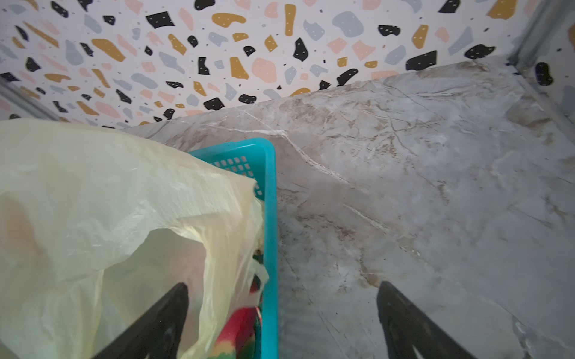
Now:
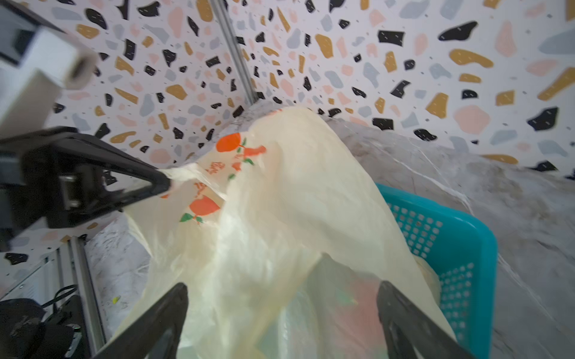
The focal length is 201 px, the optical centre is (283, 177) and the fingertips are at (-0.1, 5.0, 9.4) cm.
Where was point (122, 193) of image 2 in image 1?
out of view
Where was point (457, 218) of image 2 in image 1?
[249, 145]
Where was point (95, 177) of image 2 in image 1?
out of view
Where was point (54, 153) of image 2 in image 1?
out of view
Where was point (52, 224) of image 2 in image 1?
out of view
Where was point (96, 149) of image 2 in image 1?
out of view
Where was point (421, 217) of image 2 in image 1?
[233, 160]
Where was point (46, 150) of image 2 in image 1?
out of view
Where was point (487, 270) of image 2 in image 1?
[268, 169]
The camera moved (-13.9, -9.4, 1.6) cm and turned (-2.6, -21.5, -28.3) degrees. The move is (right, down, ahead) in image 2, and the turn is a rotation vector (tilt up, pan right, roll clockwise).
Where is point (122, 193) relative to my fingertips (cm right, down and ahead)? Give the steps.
In image 1: out of view, so can't triangulate
Depth by eye ~ 18.6 cm
Right of the camera = (x - centre x) * depth / focal length = (122 - 283) * 18.6 / 201 = -14.9 cm
Down from the camera = (y - centre y) * depth / focal length = (193 - 177) * 18.6 / 201 = 1.5 cm
From the fingertips = (right, down, depth) - fingertips = (-14.9, 1.5, 18.6) - (-0.1, 5.0, 9.4) = (-14.8, -3.5, 9.2) cm
If I closed now, would that point be between the fingertips? no
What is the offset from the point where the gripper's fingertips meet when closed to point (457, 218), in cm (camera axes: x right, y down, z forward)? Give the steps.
In image 1: (249, 145)
Lens distortion: small
Corrected for the turn = (249, 145) rotated by (2.6, 21.5, 28.3) degrees = (345, 141)
Parallax in x = 345 - 457 = -112 px
Pixels from centre = 345 - 283 = 62 px
Depth = (focal length * move right - pixels from centre * move ahead) / parallax = (201 * (-13.9) - 62 * 1.6) / (-112) = (-2793.9 - 99.2) / (-112) = -2893.1 / (-112) = 25.8 cm
Right of the camera ~ 22.4 cm
Down from the camera ~ 4.9 cm
From the fingertips = (right, down, depth) - fingertips = (22.4, 4.9, 25.8) - (-0.1, 5.0, 9.4) = (22.5, -0.1, 16.4) cm
If I closed now, would that point be between the fingertips? no
